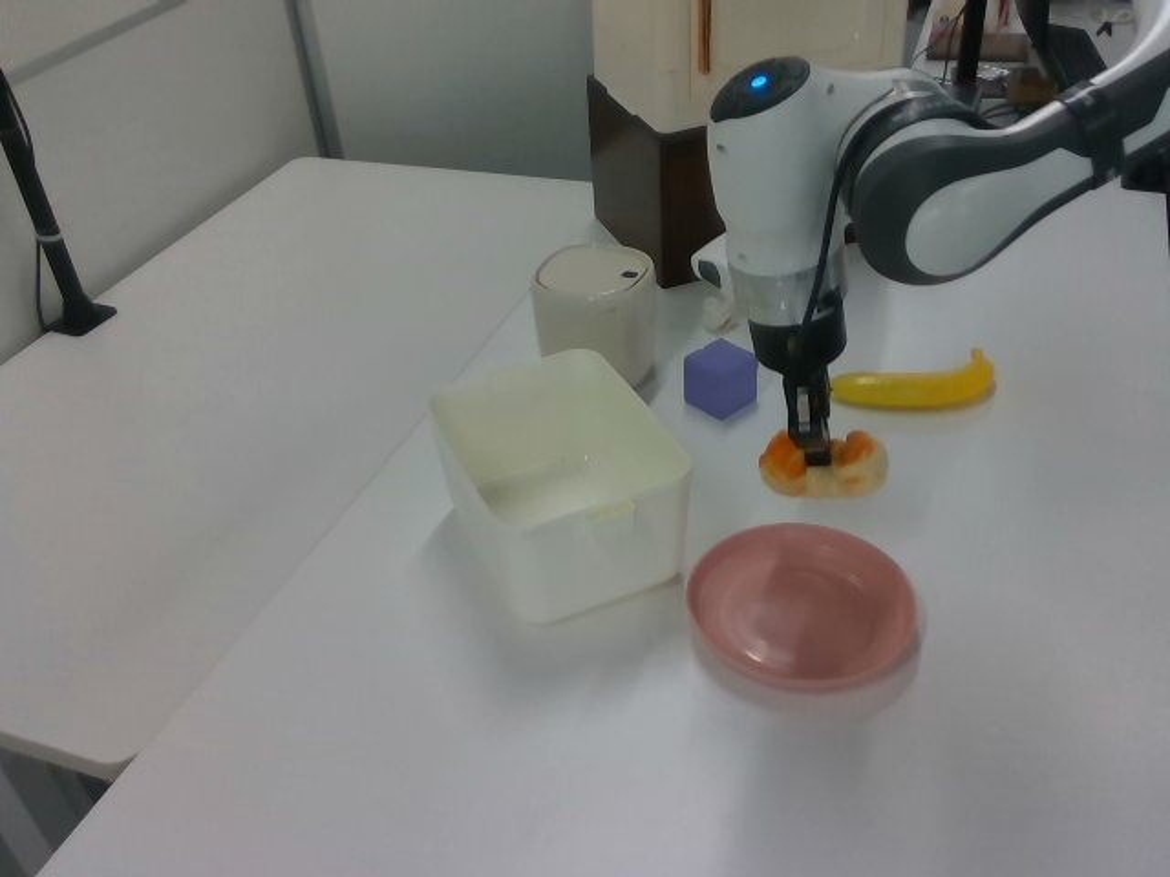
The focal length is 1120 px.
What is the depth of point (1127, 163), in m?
0.703
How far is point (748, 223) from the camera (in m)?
0.785
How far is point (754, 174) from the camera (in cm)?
75.6
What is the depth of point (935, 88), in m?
0.767
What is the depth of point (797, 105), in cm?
73.3
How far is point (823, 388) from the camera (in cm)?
90.6
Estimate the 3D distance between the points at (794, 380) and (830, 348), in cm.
3.9
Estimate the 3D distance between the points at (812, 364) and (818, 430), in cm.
5.3
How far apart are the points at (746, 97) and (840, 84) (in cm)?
6.5
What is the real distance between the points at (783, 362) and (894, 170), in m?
0.212
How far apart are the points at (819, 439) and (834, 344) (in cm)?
8.0
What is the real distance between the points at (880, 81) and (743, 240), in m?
0.140
